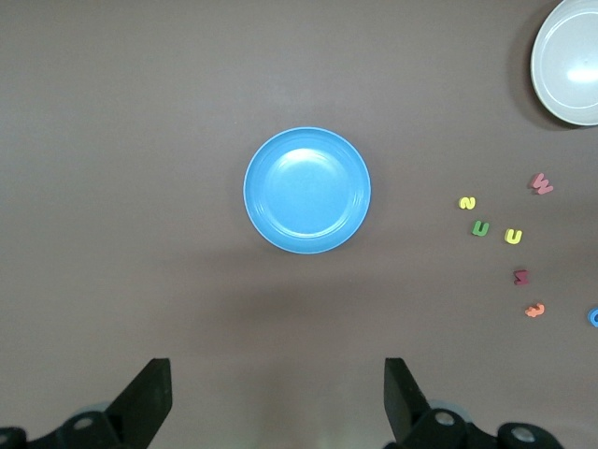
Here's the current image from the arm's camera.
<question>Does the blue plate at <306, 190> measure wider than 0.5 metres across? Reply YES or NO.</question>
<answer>NO</answer>
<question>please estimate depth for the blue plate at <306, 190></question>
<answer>58.4 centimetres</answer>
